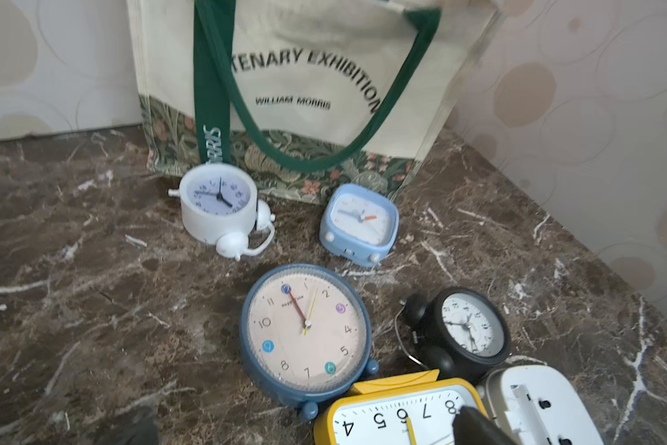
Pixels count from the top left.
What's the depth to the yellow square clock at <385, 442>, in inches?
around 9.5in

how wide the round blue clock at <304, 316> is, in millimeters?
around 126mm

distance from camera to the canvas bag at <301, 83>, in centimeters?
around 29.0cm

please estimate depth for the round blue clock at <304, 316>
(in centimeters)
around 28.7cm

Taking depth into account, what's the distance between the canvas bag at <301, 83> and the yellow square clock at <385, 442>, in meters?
around 0.308m

